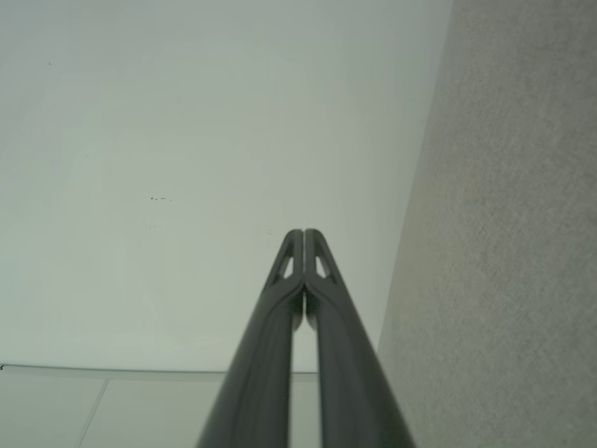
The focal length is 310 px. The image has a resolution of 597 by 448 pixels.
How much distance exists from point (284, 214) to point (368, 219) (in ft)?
0.642

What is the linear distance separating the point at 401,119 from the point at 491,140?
0.393 m

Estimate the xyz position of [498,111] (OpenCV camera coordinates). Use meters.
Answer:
(0.141, -0.079, 0.210)

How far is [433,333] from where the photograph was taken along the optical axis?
0.316 metres

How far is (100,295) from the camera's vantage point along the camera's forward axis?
851mm

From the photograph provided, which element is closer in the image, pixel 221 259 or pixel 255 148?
pixel 255 148

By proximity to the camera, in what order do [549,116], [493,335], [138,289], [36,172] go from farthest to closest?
[138,289] > [36,172] > [493,335] > [549,116]

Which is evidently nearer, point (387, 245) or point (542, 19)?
point (542, 19)

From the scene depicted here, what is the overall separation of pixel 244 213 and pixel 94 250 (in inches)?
15.89

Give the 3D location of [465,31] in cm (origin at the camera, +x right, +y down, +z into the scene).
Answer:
(14.5, -16.8, 25.7)

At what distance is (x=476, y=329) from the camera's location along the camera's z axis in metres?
0.239

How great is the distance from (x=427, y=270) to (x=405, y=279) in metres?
0.081

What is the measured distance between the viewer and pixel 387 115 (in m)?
0.579

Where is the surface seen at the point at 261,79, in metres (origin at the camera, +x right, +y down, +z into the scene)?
(-0.067, -0.262, 0.551)

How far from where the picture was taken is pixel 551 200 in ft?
0.548

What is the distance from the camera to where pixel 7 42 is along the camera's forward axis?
1.701ft

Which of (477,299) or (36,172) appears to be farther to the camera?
(36,172)

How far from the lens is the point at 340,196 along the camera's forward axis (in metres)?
0.678

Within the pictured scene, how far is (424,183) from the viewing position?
1.135 feet

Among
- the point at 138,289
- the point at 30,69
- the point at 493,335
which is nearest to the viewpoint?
the point at 493,335

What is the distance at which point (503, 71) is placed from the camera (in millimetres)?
205

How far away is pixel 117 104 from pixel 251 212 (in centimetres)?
33.9

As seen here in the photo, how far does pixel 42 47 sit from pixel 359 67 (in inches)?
22.40
